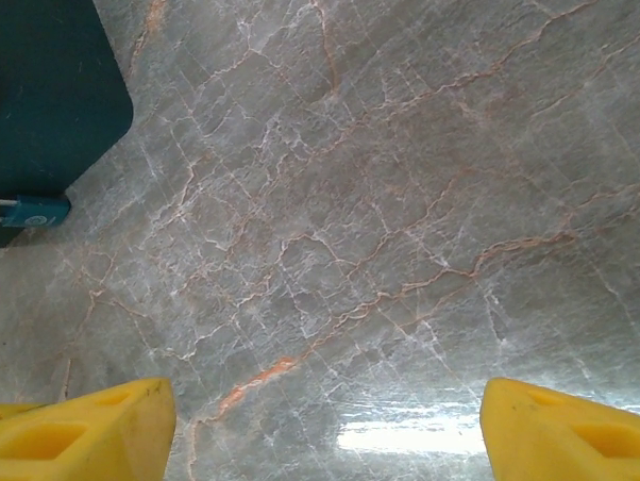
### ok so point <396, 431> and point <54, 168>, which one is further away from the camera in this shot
The farther one is point <54, 168>.

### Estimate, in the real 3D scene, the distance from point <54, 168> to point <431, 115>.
They're about 7.3 inches apart.

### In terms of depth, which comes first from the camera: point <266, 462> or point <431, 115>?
Point <431, 115>, I think.

